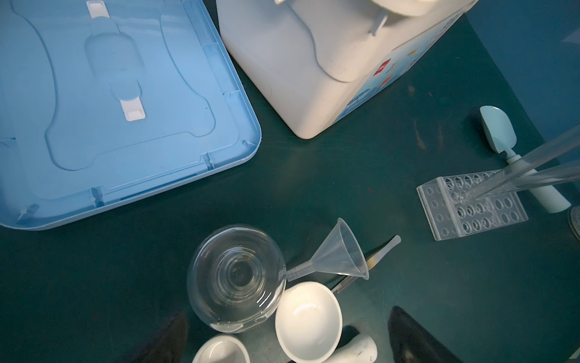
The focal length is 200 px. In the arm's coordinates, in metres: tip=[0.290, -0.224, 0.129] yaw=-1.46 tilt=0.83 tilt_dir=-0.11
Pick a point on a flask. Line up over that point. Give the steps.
Flask: pixel (235, 276)
Spot straight below the gripper: (264, 298)
Gap right in the image ≈ -0.022 m
Gap up in the image ≈ 0.016 m
Image right, in the arm's axes = (cos(yaw), sin(yaw)) = (cos(-1.46), sin(-1.46)) = (0.111, -0.994)
Image up, in the arm's axes = (-sin(yaw), cos(yaw)) = (0.994, 0.111)
Move = gap right × image right + gap up × image up = -0.022 × (0.111, -0.994) + 0.016 × (0.994, 0.111) = (0.013, 0.024) m
Target = tip + move = (0.290, -0.224) + (0.013, 0.024) = (0.303, -0.200) m
Length of the move = √(0.013² + 0.024²) = 0.027 m
Lined up before the move (within 0.02 m)? 0.027 ≥ 0.02, so no
